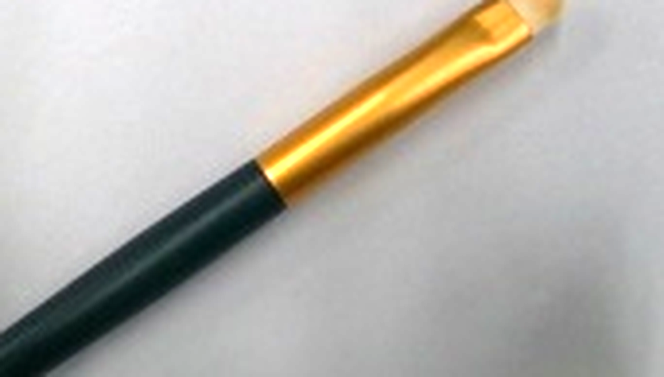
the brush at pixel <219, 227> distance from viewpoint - 0.10 m.
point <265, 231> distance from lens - 0.11 m.
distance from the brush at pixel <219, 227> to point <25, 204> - 0.03 m.
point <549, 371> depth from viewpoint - 0.11 m.
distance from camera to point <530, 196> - 0.11 m.
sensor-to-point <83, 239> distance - 0.11 m.
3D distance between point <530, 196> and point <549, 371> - 0.02 m.
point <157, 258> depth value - 0.10 m.
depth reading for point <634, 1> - 0.11 m.
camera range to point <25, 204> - 0.11 m.
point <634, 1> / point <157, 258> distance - 0.07 m.
